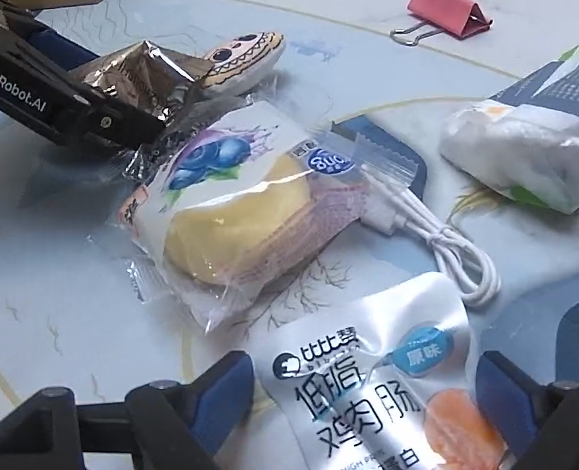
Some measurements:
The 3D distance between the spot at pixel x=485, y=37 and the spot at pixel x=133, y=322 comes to 27 cm.
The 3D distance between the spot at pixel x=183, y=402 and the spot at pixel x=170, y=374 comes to 7 cm.
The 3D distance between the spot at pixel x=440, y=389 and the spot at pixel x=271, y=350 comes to 6 cm.
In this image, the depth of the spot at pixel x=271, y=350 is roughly 17 cm.
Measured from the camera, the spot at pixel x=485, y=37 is 29 cm away.
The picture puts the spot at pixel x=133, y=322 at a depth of 18 cm.
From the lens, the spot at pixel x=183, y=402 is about 10 cm away.
